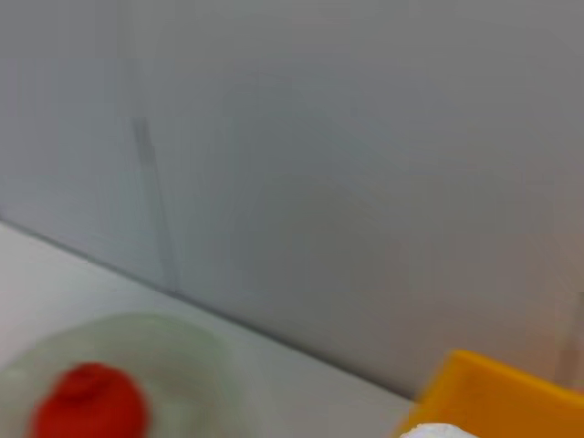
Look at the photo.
[INFO] the spot at 542,152 vs the spot at 20,170 nearer: spot at 542,152
[INFO] estimated depth of the spot at 286,307 (millimeters): 525
[INFO] the spot at 545,135 depth from viewpoint (millimeters): 316
[INFO] the spot at 66,265 depth (from camera) (millimeters): 716
[INFO] range delta the spot at 367,254 minus the spot at 443,396 (millimeters): 112
[INFO] Euclidean the spot at 443,396–the spot at 286,307 (millimeters): 224
